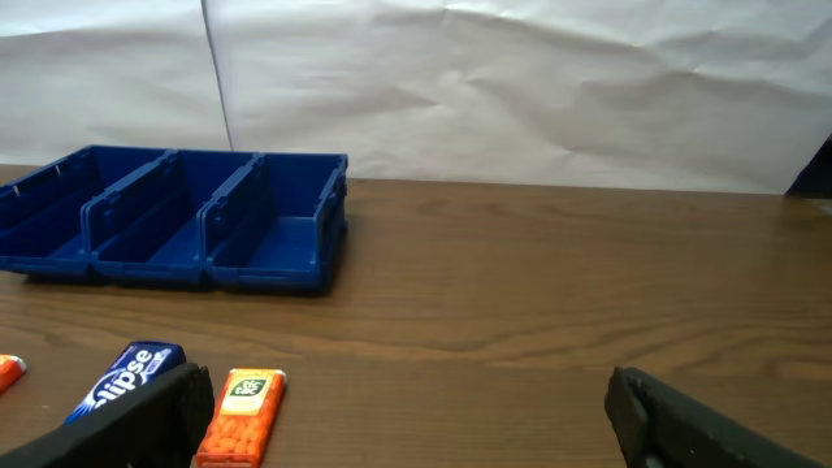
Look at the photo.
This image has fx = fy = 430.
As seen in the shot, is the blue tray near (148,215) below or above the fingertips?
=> Above.
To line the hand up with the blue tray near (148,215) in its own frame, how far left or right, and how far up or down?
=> Left: 10.6in, down: 4.2in.
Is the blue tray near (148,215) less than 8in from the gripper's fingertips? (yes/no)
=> No.
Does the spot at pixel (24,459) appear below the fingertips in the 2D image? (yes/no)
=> Yes.
